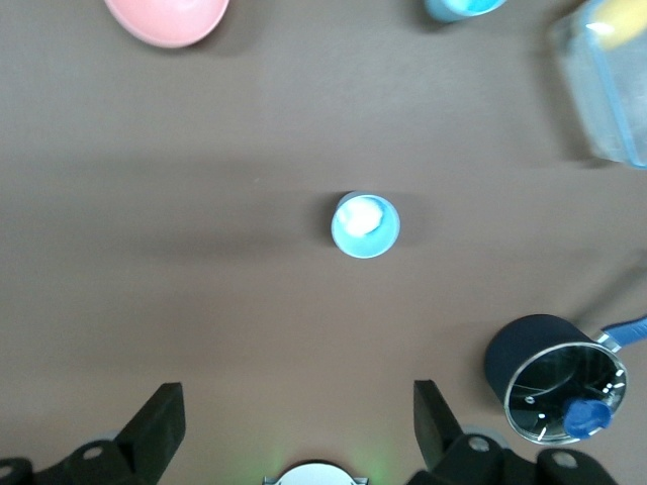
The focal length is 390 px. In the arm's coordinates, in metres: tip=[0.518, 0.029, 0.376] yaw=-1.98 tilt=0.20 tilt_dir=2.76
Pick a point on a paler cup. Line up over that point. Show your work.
Paler cup: pixel (365, 225)
Where the gripper would land: (312, 200)
Offset right in the picture ≈ 0.070 m
Offset up in the picture ≈ -0.032 m
Picture right, in the arm's axes = (cos(yaw), sin(yaw)) = (cos(-1.98), sin(-1.98)) = (-0.398, -0.917)
Picture up, in the arm's axes = (-sin(yaw), cos(yaw)) = (0.917, -0.398)
Move = offset right × picture right + offset up × picture up = 0.070 × (-0.398, -0.917) + (-0.032) × (0.917, -0.398) = (-0.057, -0.051) m
Target = tip + move = (0.518, 0.029) + (-0.057, -0.051) = (0.461, -0.022) m
Length of the move = √((-0.057)² + (-0.051)²) = 0.076 m
Lined up before the move (within 0.02 m)? 0.076 ≥ 0.02, so no
